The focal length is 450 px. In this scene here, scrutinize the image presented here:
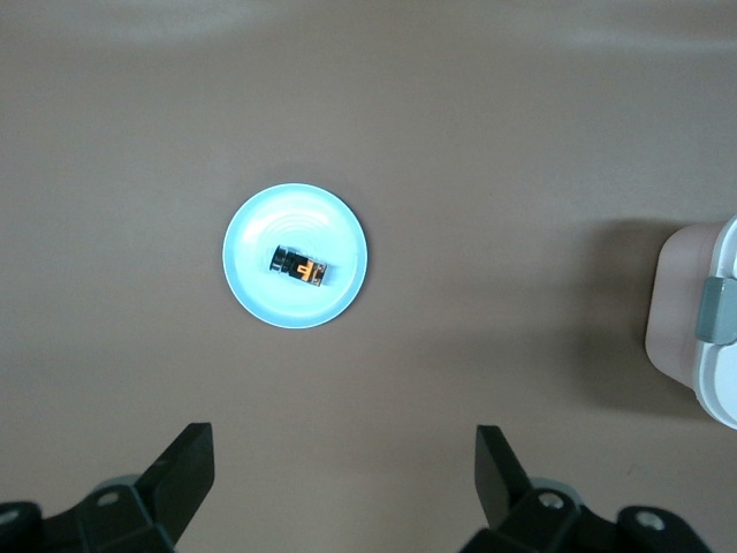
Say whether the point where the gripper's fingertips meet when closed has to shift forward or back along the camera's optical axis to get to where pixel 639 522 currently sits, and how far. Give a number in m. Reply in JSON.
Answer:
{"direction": "back", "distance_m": 0.068}

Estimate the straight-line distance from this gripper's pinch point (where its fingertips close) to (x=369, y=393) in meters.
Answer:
0.45

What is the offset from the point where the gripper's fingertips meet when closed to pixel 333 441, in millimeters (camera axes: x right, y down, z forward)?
(-43, 156, 443)

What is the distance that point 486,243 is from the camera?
1.912 ft

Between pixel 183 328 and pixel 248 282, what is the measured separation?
4.37 inches

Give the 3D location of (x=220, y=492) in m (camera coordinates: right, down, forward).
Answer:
(-0.211, 0.294, 0.617)

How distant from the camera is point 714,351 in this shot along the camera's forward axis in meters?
0.43

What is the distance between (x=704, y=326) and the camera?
43.7 cm

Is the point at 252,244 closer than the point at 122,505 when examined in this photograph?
No

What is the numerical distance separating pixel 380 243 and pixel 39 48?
50.7 centimetres

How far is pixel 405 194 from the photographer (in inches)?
22.81

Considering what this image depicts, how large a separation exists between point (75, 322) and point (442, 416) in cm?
51.4

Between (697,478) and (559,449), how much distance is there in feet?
0.63

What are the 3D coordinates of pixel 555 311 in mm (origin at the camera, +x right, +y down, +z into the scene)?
(242, 40, 588)

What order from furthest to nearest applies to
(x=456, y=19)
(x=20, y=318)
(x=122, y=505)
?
(x=20, y=318)
(x=456, y=19)
(x=122, y=505)

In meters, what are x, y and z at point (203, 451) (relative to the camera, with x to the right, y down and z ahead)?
(-0.055, 0.055, 0.143)

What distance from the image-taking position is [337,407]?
60.4 centimetres

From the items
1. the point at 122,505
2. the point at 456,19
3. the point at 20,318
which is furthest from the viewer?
the point at 20,318

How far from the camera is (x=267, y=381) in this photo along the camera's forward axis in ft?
1.98

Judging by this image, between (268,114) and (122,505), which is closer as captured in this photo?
(122,505)

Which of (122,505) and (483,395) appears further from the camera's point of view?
(483,395)

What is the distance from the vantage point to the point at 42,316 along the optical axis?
601 millimetres

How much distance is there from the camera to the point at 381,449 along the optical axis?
0.61 m

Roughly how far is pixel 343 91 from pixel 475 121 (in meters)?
0.17

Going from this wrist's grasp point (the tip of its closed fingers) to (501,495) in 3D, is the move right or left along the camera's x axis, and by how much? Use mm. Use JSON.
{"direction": "right", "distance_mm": 45}

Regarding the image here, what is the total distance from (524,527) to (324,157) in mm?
536

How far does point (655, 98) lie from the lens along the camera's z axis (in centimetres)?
56.4
